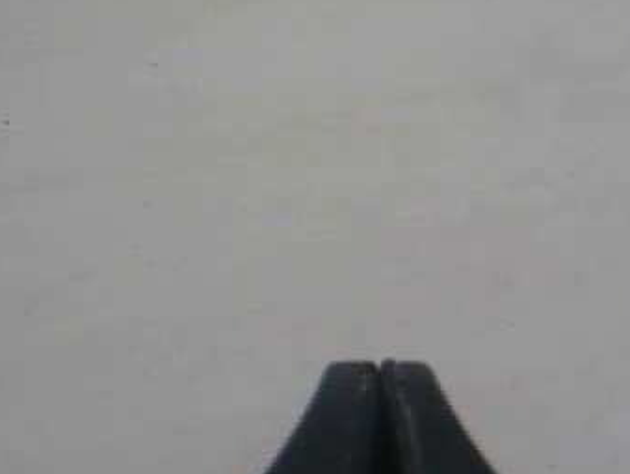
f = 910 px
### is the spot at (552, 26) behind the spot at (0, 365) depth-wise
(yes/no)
Yes

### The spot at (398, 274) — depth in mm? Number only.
377

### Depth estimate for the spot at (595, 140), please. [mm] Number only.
410

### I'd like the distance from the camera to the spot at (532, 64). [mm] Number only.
432

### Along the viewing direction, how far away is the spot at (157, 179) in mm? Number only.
401

